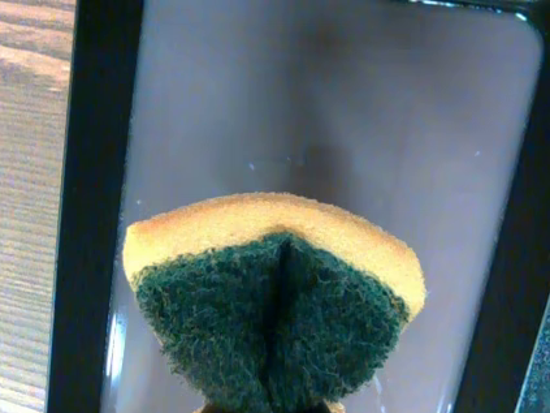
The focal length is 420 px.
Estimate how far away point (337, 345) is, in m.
0.07
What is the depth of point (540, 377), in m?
0.19
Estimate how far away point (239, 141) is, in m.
0.19
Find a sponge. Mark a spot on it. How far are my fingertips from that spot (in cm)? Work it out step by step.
Where the fingertips would meet: pixel (263, 384), depth ≈ 9.5 cm
Sponge: pixel (280, 287), depth ≈ 7.6 cm
Forward = object depth - fingertip depth = 7.6 - 9.5 = -1.9 cm
Right of the fingertips ≈ 0.3 cm
Down from the fingertips ≈ -2.4 cm
Total distance = sqrt(forward^2 + right^2 + down^2) = sqrt((-1.9)^2 + 0.3^2 + (-2.4)^2) = 3.1 cm
